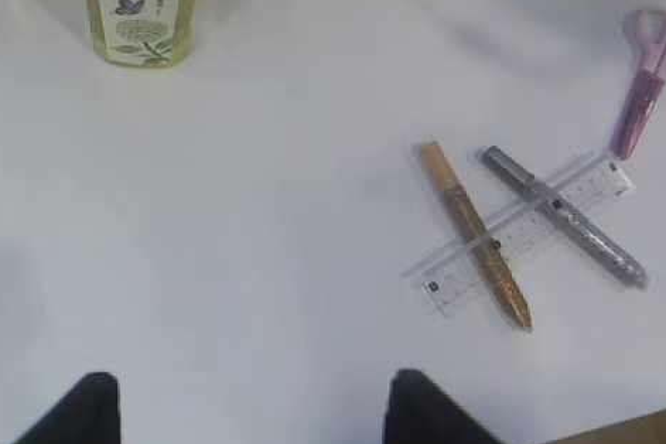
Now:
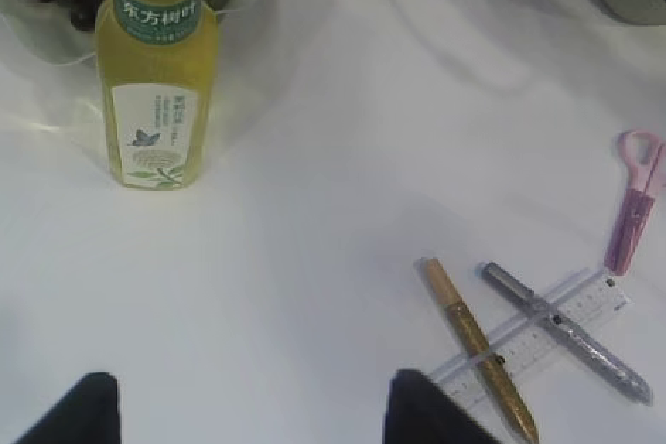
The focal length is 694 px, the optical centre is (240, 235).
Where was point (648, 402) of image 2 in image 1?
[643, 287]
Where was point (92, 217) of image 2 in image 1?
[75, 96]
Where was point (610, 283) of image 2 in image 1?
[613, 167]
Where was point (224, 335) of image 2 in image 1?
[215, 220]
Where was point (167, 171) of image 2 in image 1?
[154, 46]
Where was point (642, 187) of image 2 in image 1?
[653, 68]
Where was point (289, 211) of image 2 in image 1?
[283, 91]
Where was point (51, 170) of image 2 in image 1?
[30, 45]
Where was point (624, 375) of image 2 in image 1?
[621, 260]
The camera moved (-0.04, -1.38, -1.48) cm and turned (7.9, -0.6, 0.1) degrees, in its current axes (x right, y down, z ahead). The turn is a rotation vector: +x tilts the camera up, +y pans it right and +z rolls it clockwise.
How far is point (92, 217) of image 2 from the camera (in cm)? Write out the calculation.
In image 1: (75, 96)
Lens distortion: small
Corrected for the turn = (75, 96) rotated by (-7.9, 0.6, -0.1) degrees = (85, 194)
Disparity in y = 194 − 217 = -23 px
Pixels from centre = 194 − 235 = -41 px
Depth = (focal length × move down − pixels from centre × move ahead) ÷ disparity = (694 × (-1.38) − (-41) × (-1.48)) ÷ (-23) = (-957.72 − 60.68) ÷ (-23) = -1018.4 ÷ (-23) = 44.3 cm
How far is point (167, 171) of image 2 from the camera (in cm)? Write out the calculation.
In image 1: (154, 46)
Lens distortion: small
Corrected for the turn = (154, 46) rotated by (-7.9, 0.6, -0.1) degrees = (163, 146)
Disparity in y = 146 − 171 = -25 px
Pixels from centre = 146 − 235 = -89 px
Depth = (focal length × move down − pixels from centre × move ahead) ÷ disparity = (694 × (-1.38) − (-89) × (-1.48)) ÷ (-25) = (-957.72 − 131.72) ÷ (-25) = -1089.44 ÷ (-25) = 43.6 cm
